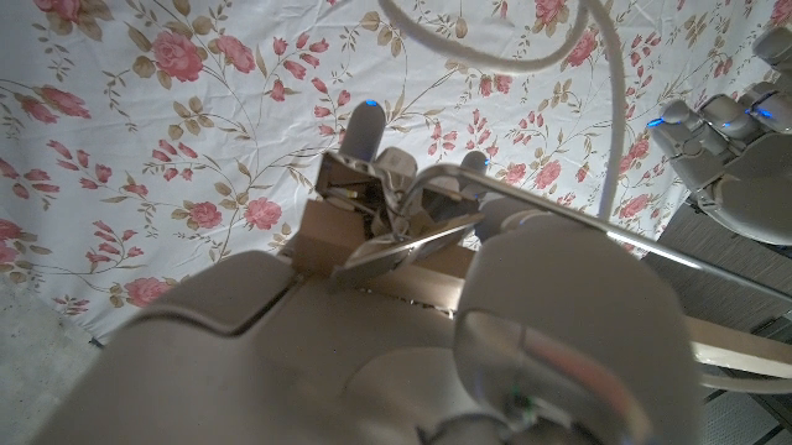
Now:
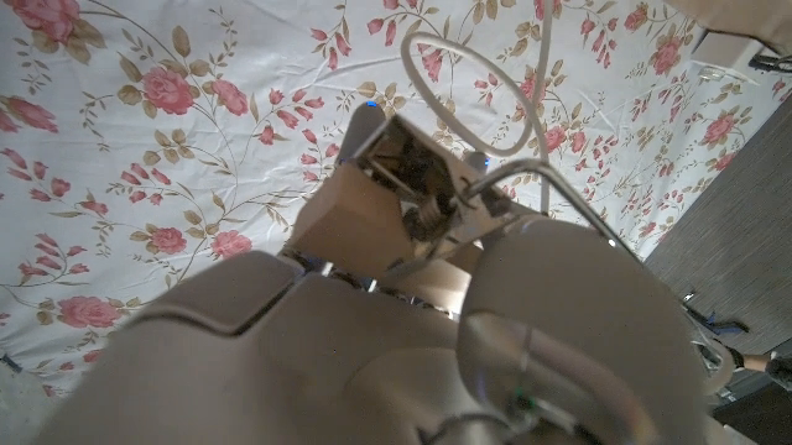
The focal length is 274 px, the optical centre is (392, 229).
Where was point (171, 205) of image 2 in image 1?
[201, 179]
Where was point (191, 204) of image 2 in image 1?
[219, 175]
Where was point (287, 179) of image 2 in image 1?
[304, 136]
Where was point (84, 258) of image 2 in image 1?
[137, 241]
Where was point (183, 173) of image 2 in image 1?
[207, 144]
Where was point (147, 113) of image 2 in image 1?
[163, 84]
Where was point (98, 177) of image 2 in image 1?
[133, 158]
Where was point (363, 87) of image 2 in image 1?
[365, 19]
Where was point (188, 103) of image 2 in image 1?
[198, 66]
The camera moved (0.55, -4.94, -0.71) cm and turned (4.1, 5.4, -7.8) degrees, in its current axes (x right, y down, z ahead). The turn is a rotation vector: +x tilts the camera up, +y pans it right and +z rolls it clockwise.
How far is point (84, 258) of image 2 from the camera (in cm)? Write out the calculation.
Match in image 1: (137, 241)
Lens distortion: small
With the camera's turn undone = (137, 241) rotated by (-4.1, -5.4, 7.8) degrees = (83, 223)
Shift in y = 223 - 258 = -35 px
Pixels from centre = 223 - 229 = -6 px
Depth = (focal length * move down - pixels from centre * move ahead) / shift = (274 * (-4.94) - (-6) * (-0.71)) / (-35) = (-1353.56 - 4.26) / (-35) = -1357.82 / (-35) = 38.8 cm
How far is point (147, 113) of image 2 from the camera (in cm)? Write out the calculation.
Match in image 1: (163, 84)
Lens distortion: small, but non-square pixels can throw off triangulation
Depth by eye: about 32.2 cm
